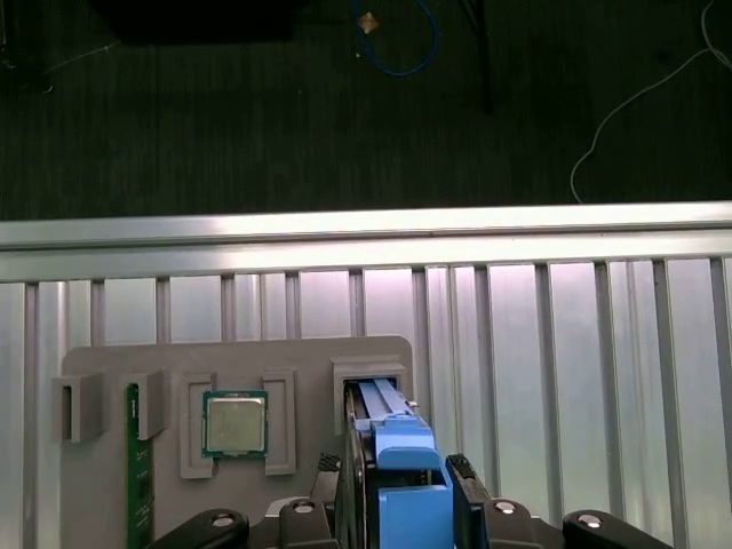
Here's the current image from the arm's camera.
Q: As the camera sees it, how much left or right, up or down, and forward or back does the memory stick at pixel (137,480) need to travel to get to the processor chip at pixel (233,422)? I need it in centimeters.
A: right by 5.0 cm; up by 2.9 cm; forward by 1.0 cm
Q: The processor chip doesn't move. Which way, right or left, does the disk need to travel in the image to reach it?
A: left
Q: Depth from the camera, the disk as reference: is the processor chip farther or closer?
A: farther
Q: Would you say the processor chip is wider than 7 cm?
A: no
